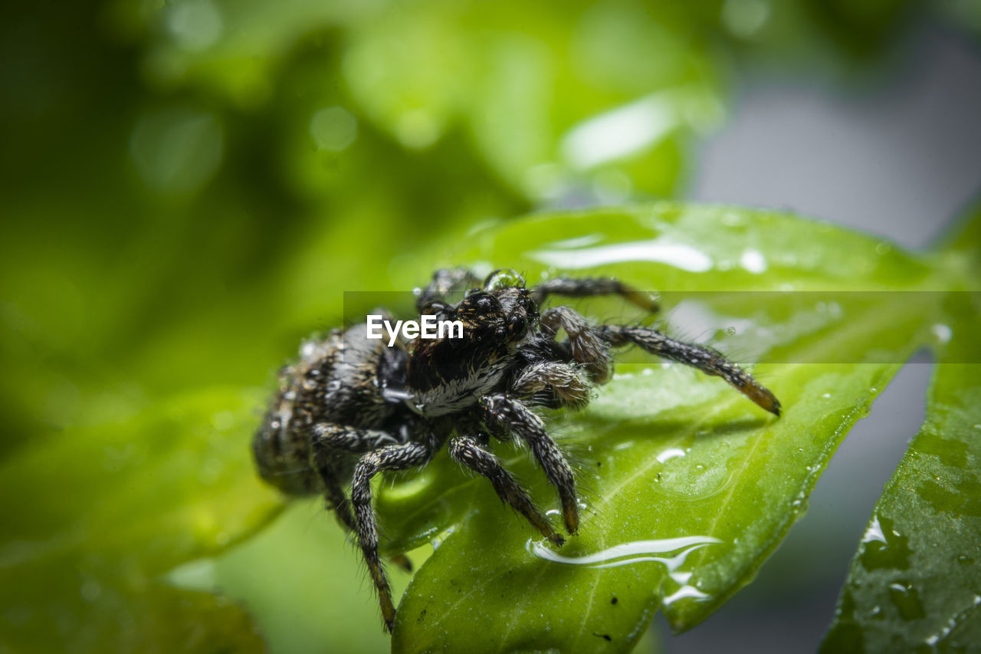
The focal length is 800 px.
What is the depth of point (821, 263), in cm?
1.7
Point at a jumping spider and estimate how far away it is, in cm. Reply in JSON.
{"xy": [454, 399], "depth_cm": 1.7}
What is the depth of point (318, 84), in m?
0.02
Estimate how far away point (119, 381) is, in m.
0.02
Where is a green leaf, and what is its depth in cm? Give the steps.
Pixel: (665, 431)
Edges: (406, 651), (869, 238)
Span in the image = sqrt((869 - 406)^2 + (651 - 238)^2) = 620 px
Physical span: about 1.1 cm
Depth = focal length * physical span / span in the image = 800 * 1.1 / 620 = 1.4 cm
